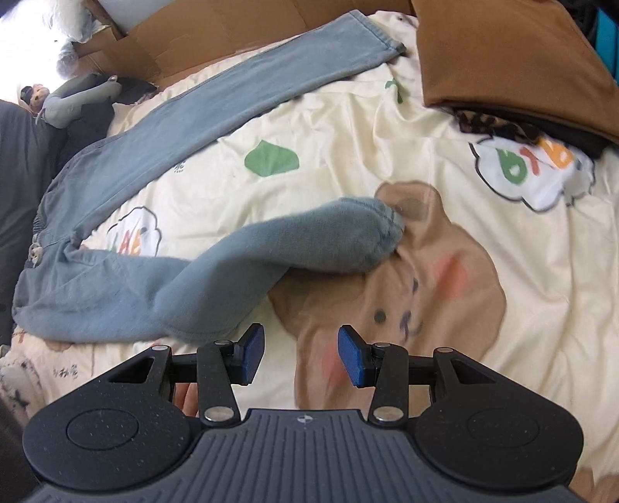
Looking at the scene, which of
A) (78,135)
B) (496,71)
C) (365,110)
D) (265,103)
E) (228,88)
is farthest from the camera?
(78,135)

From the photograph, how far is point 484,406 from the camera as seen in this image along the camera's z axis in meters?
0.054

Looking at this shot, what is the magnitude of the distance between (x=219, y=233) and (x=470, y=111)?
0.299 meters

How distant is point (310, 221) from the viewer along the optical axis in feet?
0.700

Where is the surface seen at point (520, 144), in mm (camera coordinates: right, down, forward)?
(219, -123, 212)

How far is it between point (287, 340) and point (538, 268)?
21.8 cm

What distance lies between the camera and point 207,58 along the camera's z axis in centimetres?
60.2

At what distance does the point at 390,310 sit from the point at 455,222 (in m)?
0.095

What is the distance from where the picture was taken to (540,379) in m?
0.147

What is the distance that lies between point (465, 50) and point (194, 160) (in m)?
0.380

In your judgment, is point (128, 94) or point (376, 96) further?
point (128, 94)

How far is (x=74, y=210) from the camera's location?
0.481 metres

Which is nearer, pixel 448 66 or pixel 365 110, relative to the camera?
pixel 448 66

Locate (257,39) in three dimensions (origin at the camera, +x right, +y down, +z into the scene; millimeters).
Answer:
(-113, -537, 521)

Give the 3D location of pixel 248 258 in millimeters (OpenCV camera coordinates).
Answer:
(-41, -6, 211)

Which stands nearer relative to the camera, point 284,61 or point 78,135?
point 284,61

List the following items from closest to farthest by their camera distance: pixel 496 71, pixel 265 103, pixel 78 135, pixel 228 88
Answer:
pixel 496 71 → pixel 265 103 → pixel 228 88 → pixel 78 135

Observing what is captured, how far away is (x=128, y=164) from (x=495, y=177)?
584mm

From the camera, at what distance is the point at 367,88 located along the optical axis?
314mm

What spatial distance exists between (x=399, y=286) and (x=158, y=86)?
0.891 m

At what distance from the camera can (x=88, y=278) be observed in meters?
0.368

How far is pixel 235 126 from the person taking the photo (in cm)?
37.4

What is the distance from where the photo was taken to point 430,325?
0.652 feet
